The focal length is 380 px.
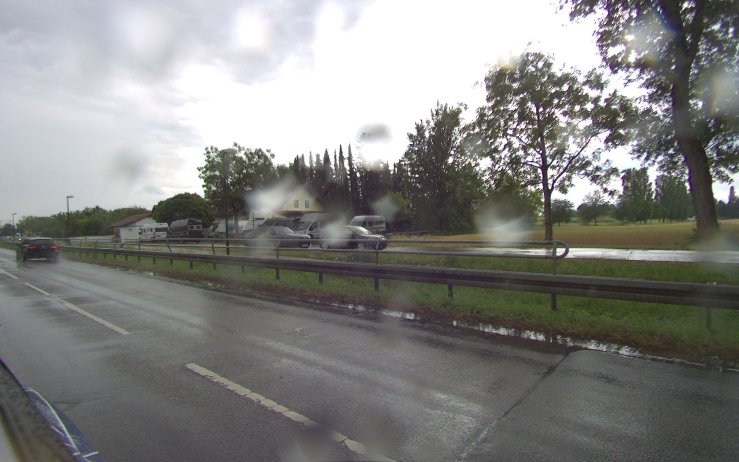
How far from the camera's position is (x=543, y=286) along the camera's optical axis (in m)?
6.35

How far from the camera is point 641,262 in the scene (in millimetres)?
11813

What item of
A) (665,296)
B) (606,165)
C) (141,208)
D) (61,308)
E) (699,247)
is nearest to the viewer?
(665,296)

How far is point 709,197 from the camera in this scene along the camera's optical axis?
59.4 ft

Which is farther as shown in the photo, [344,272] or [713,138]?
[713,138]

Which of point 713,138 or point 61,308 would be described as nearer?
point 61,308

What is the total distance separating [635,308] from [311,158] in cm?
7054

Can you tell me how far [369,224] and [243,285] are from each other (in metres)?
33.8

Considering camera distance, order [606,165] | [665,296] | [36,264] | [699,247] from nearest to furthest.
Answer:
[665,296], [699,247], [606,165], [36,264]

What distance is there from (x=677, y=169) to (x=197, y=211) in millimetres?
54197

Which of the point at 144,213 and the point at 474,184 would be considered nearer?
the point at 474,184

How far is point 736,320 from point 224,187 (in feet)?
123

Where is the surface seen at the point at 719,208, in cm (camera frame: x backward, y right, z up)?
(-1826, 1690, 96)

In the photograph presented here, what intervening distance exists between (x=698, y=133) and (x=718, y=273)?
10400mm

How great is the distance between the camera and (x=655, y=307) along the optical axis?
6.71 metres

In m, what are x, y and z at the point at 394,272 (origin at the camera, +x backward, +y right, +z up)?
(-8.41, 0.67, -0.92)

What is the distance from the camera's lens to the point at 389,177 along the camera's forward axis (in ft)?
244

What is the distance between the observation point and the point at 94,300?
29.2ft

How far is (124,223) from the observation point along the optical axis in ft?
221

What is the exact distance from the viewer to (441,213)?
3621 cm

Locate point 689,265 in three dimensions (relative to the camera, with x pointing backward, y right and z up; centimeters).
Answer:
(-1153, 977, -104)

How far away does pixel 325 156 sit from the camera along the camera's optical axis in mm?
70169

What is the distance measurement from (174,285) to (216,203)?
30.8 metres
